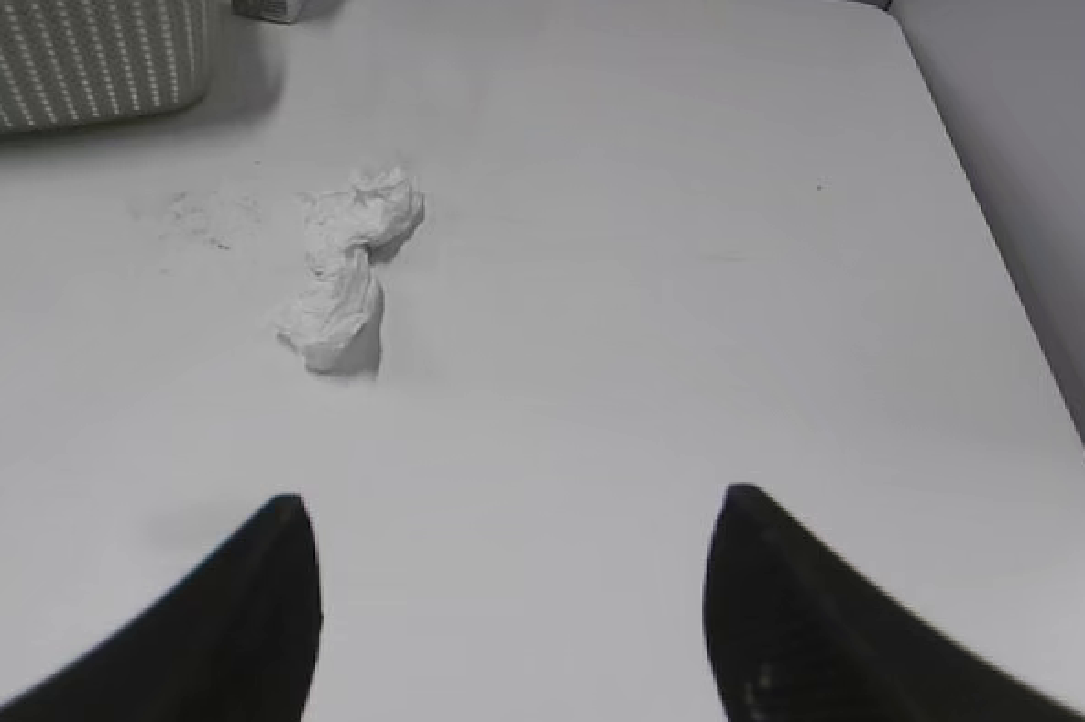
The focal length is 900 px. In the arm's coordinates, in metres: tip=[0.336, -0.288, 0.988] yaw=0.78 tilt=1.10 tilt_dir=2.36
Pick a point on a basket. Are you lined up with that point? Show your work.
Basket: at (41, 48)
Where the gripper would land if it went straight down: below the picture
Gap right in the picture ≈ -0.230 m
Gap up in the picture ≈ 0.352 m
Picture right, in the arm's axes = (cos(yaw), sin(yaw)) = (cos(0.78), sin(0.78)) = (0.711, 0.703)
Picture up, in the arm's axes = (-sin(yaw), cos(yaw)) = (-0.703, 0.711)
Move = gap right · picture right + gap up · picture up = -0.230 · (0.711, 0.703) + 0.352 · (-0.703, 0.711) = (-0.411, 0.089) m
New position = tip + move = (0.336, -0.288) + (-0.411, 0.089) = (-0.075, -0.199) m
Length of the move = √((-0.411)² + 0.089²) = 0.421 m
Lined up (within 0.02 m)? 0.421 ≥ 0.02, so no
